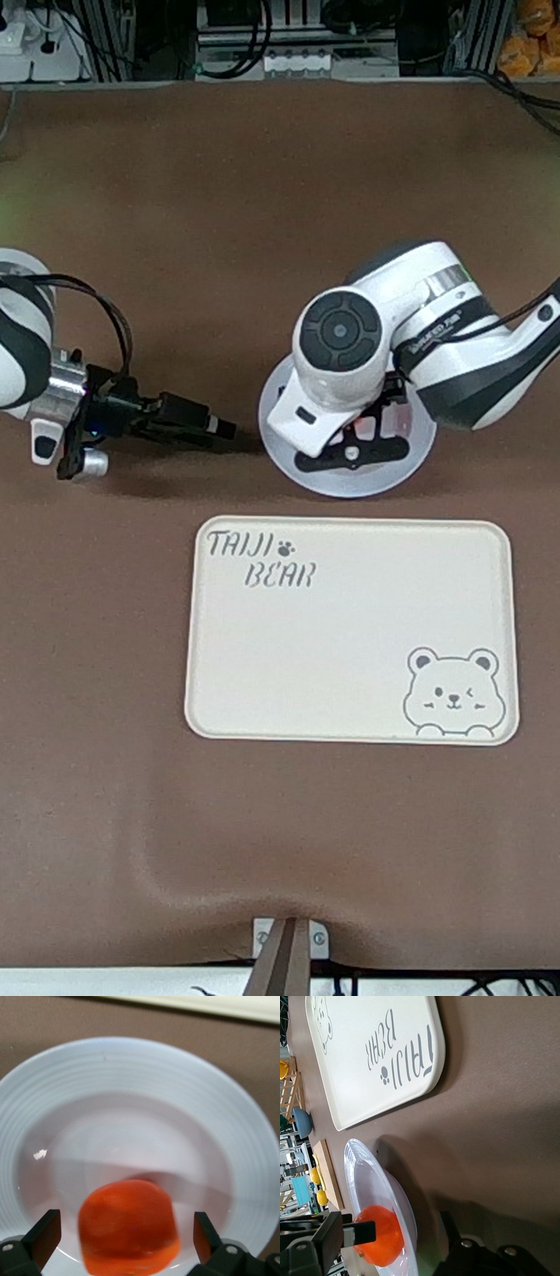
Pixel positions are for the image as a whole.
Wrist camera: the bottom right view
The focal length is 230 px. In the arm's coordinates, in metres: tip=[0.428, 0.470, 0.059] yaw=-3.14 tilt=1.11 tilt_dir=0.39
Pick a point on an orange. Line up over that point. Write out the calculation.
Orange: at (383, 1235)
Where the gripper would land: (452, 1193)
Error right in the picture: about -0.050 m
Error up in the picture: about -0.076 m
Picture right, in the arm's axes = (cos(yaw), sin(yaw)) = (cos(-3.14), sin(-3.14)) = (-1.000, -0.002)
Picture up, in the arm's axes = (-sin(yaw), cos(yaw)) = (0.002, -1.000)
Move = error right * picture right + error up * picture up = -0.050 * (-1.000, -0.002) + (-0.076) * (0.002, -1.000) = (0.050, 0.076) m
Goal = tip + move = (0.428, 0.470) + (0.050, 0.076) = (0.478, 0.546) m
Distance to move = sqrt(0.050^2 + 0.076^2) = 0.091 m
Lined up before the move (within 0.02 m)? 0.091 >= 0.02, so no
